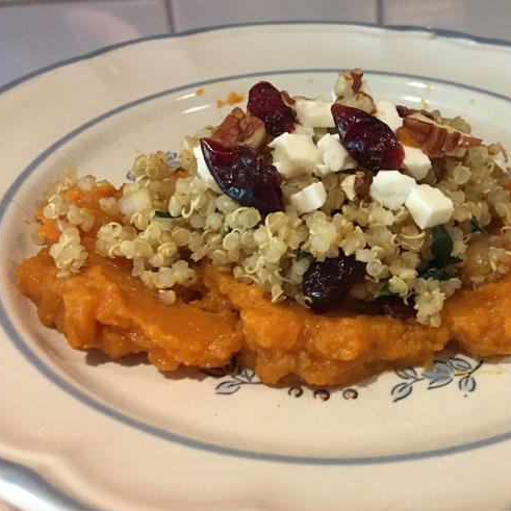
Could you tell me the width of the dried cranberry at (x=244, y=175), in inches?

About 0.5 inches

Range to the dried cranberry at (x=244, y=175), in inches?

About 10.7 inches

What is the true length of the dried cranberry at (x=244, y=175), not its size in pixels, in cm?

About 2.7 centimetres

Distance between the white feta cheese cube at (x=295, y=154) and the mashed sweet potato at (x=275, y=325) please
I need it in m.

About 0.046 metres

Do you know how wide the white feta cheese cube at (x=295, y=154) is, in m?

About 0.012 metres

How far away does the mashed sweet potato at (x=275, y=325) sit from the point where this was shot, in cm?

About 26.2 centimetres

